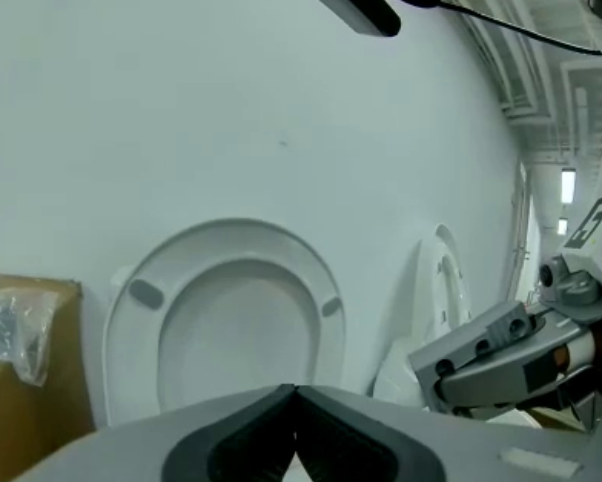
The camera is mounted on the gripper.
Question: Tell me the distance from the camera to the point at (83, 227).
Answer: About 344 mm

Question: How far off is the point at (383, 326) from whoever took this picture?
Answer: About 828 mm

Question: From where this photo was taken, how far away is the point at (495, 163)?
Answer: About 1524 mm

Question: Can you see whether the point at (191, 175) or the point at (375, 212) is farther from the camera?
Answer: The point at (375, 212)

